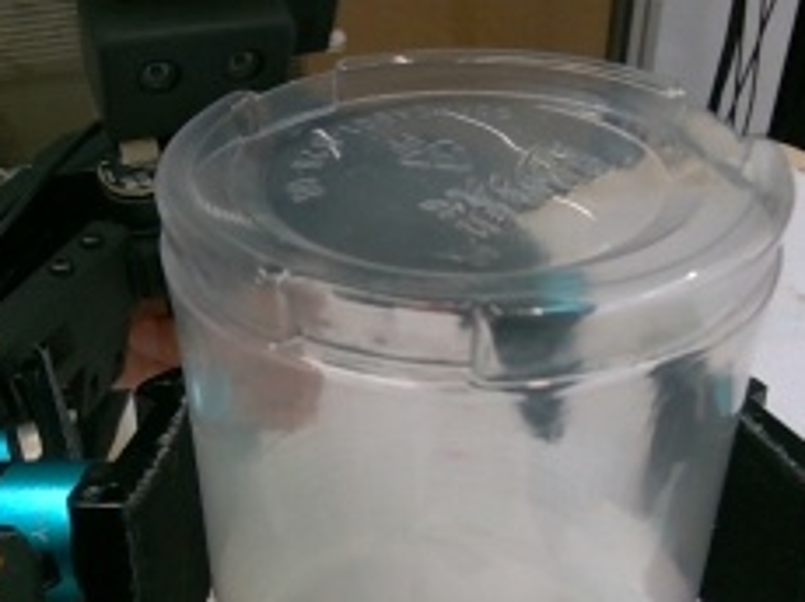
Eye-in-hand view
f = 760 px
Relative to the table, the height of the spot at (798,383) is 0.0 cm.
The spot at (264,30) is 19.8 cm above the table.
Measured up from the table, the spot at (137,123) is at 18.2 cm.
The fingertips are 15.7 cm off the table.
